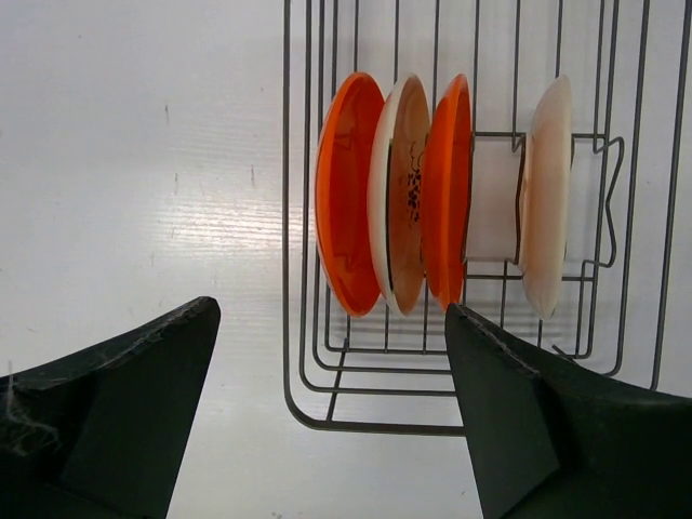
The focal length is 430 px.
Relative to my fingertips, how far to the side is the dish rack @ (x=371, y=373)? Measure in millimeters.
27 to the right
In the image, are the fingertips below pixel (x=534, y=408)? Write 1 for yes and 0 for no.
0
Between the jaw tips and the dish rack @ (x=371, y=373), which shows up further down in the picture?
the dish rack @ (x=371, y=373)
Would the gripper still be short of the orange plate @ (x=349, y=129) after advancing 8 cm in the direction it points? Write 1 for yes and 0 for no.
1
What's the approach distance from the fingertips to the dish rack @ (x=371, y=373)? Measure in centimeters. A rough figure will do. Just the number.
7
